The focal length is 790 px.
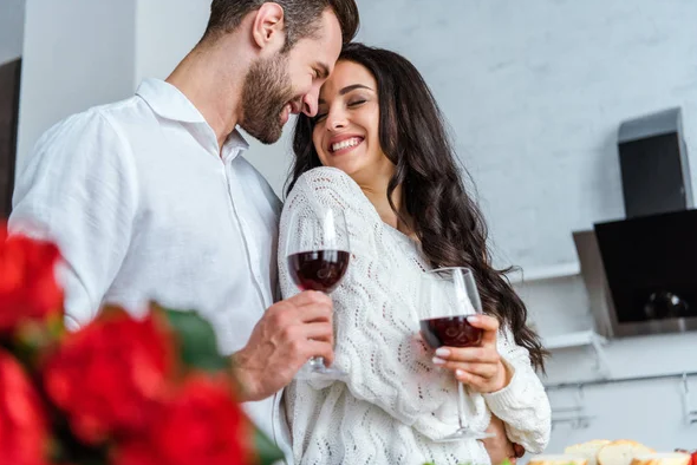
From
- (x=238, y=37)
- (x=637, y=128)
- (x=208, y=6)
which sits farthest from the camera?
(x=637, y=128)

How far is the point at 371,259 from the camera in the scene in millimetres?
1394

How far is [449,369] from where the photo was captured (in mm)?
1296

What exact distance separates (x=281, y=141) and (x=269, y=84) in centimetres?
244

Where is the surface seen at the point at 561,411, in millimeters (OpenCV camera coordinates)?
(1077, 904, 3967)

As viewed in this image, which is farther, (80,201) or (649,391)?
(649,391)

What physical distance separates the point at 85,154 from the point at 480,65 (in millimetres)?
3617

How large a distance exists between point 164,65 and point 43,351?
112 inches

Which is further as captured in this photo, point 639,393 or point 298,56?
point 639,393

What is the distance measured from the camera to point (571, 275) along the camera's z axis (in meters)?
4.07

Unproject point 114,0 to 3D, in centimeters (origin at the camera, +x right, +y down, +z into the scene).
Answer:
(-87, -86, 290)

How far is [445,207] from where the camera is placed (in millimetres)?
1924

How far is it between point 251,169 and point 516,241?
9.31 feet

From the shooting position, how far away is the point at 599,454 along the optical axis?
1.13 m

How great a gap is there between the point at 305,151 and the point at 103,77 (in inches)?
47.6

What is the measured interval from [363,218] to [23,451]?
1.26 m

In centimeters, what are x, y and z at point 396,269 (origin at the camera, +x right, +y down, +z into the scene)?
(9, 7, 145)

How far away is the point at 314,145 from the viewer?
1.97 metres

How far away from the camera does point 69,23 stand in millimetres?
2961

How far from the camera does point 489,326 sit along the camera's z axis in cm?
115

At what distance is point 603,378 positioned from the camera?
392 cm

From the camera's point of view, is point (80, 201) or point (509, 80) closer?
point (80, 201)

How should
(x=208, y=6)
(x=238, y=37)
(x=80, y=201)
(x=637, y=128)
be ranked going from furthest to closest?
(x=637, y=128) → (x=208, y=6) → (x=238, y=37) → (x=80, y=201)
